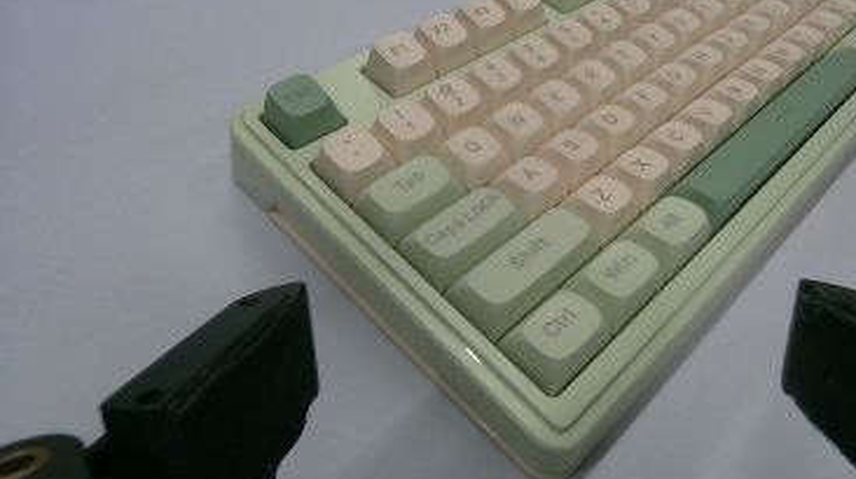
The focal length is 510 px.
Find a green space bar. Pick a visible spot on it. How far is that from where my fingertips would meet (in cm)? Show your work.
Where the fingertips would meet: pixel (539, 305), depth ≈ 11.4 cm
Green space bar: pixel (723, 181), depth ≈ 15.2 cm
Ahead = object depth - fingertip depth = 15.2 - 11.4 = 3.8 cm
Right of the fingertips ≈ 5.9 cm
Down from the fingertips ≈ -3.5 cm
Straight-line distance = √(ahead² + right² + down²) = √(3.8² + 5.9² + (-3.5)²) = 7.8 cm
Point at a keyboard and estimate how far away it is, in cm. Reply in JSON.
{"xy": [539, 171], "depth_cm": 14.6}
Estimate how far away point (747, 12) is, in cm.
21.0
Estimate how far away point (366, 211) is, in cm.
13.7
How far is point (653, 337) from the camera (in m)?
0.12
